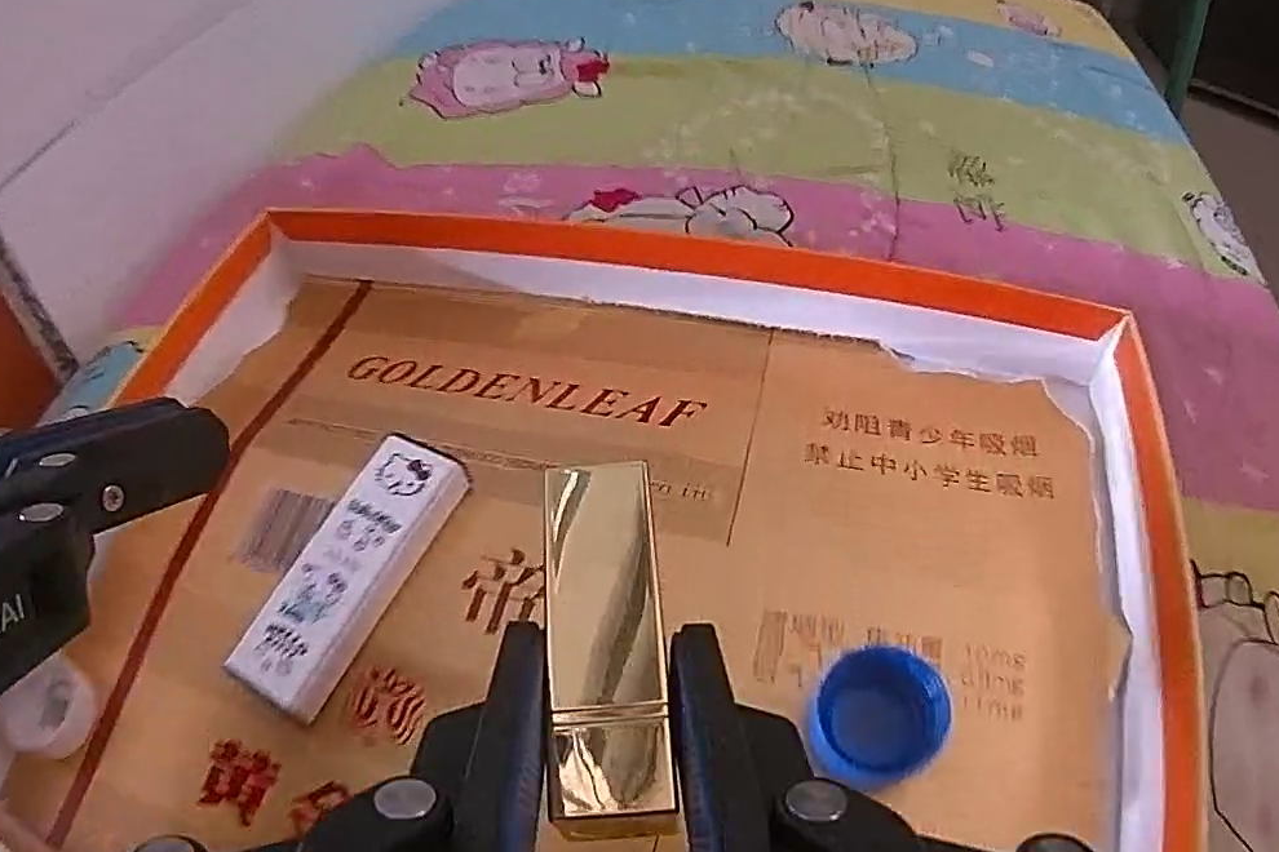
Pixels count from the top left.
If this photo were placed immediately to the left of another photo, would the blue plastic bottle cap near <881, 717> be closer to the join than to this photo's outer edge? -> Yes.
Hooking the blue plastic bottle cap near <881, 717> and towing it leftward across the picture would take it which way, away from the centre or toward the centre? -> Toward the centre.
